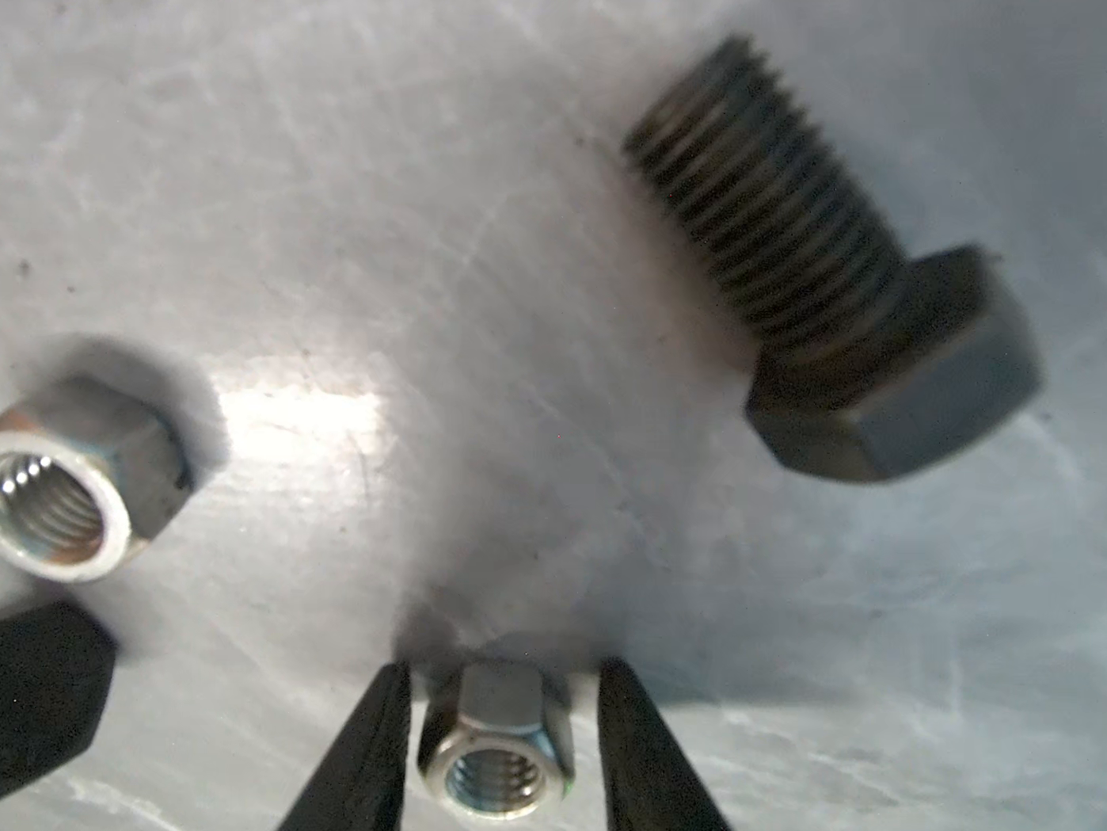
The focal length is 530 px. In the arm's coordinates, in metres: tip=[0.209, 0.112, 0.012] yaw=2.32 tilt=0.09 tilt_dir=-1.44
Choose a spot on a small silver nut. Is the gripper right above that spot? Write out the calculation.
Small silver nut: pixel (73, 482)
Spot straight below the gripper: (496, 693)
Error right in the image ~ -0.059 m
Error up in the image ~ 0.042 m
Image right, in the arm's axes = (cos(yaw), sin(yaw)) = (cos(2.32), sin(2.32)) = (-0.681, 0.732)
Image up, in the arm's axes = (-sin(yaw), cos(yaw)) = (-0.732, -0.681)
Move = error right * image right + error up * image up = -0.059 * (-0.681, 0.732) + 0.042 * (-0.732, -0.681) = (0.009, -0.072) m
New position = tip + move = (0.209, 0.112) + (0.009, -0.072) = (0.218, 0.040) m
Length of the move = sqrt(0.009**2 + (-0.072)**2) = 0.073 m
Lined up (within 0.02 m)? 0.073 >= 0.02, so no
